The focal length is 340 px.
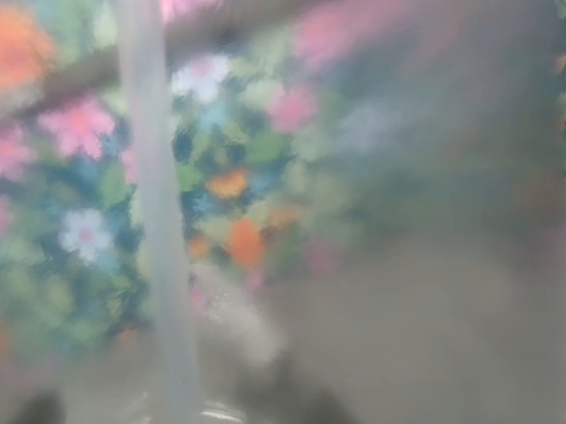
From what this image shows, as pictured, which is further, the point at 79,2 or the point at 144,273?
the point at 144,273

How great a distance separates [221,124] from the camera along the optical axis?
51.5cm

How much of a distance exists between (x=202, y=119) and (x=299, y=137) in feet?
0.52

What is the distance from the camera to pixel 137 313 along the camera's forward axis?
0.56m

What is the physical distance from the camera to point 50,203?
1.492 ft

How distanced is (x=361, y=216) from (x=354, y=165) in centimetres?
8.9

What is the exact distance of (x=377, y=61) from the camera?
56.4 centimetres

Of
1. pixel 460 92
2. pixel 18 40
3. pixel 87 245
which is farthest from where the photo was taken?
pixel 460 92

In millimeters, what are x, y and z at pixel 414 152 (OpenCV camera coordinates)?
(205, -92, 640)

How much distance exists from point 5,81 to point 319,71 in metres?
0.45

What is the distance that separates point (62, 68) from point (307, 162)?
393 millimetres

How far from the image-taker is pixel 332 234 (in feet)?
2.10

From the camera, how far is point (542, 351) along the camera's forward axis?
1.370 ft

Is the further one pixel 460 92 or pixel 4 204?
pixel 460 92

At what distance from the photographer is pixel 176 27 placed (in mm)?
443

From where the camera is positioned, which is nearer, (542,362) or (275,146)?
(542,362)

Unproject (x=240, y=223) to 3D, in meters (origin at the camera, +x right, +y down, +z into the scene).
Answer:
(-0.076, 0.018, 0.578)

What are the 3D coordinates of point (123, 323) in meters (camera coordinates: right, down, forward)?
(-0.286, 0.190, 0.558)

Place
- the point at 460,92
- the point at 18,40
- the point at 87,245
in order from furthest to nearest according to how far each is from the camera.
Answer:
the point at 460,92 > the point at 87,245 > the point at 18,40

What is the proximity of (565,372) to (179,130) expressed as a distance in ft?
1.61

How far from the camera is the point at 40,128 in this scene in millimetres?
418

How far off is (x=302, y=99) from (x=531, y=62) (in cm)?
37.3

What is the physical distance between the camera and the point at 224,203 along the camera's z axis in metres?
0.56
